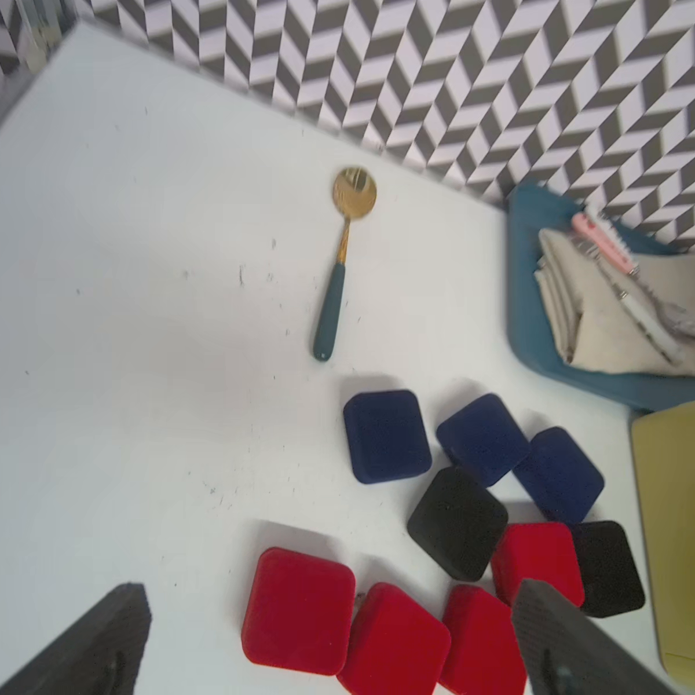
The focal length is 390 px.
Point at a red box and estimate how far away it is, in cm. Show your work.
Location: (400, 640)
Endpoints: (351, 632), (443, 664)
Apparent span = √((443 - 351)² + (664 - 632)²) = 97 px
Physical span ≈ 6.0 cm
Depth = focal length · physical span / apparent span = 390 · 6.0 / 97 = 24.1 cm
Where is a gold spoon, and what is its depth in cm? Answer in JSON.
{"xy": [354, 186], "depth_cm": 39.0}
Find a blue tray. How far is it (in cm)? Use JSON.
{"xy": [539, 208], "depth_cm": 42.8}
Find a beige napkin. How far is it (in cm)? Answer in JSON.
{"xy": [600, 341], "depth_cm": 36.5}
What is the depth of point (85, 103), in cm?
34.5
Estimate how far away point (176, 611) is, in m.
0.230
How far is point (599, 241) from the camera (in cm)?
40.7
